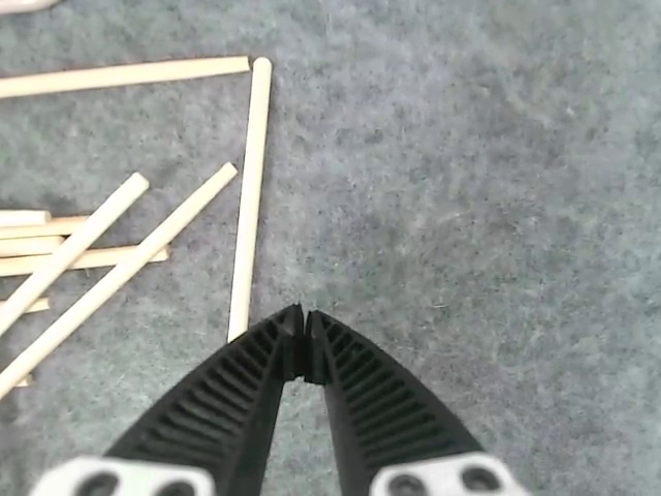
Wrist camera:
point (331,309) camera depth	15 cm.
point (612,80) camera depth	15 cm.
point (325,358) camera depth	11 cm.
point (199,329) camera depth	15 cm.
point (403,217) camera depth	15 cm.
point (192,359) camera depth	15 cm.
